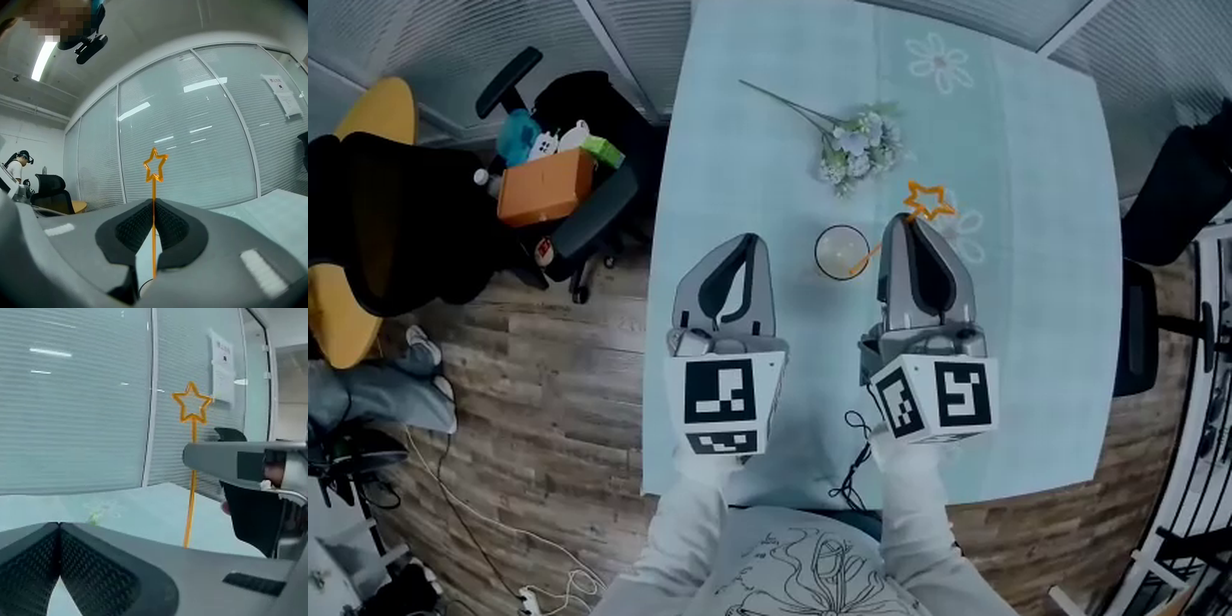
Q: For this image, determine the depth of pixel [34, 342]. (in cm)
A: 48.7 centimetres
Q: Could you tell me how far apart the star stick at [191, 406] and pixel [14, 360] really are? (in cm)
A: 97.2 centimetres
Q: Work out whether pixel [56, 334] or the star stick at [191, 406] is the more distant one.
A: The star stick at [191, 406]
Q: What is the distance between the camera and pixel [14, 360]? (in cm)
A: 45.5 centimetres
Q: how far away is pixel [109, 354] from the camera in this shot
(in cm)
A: 71.1 centimetres
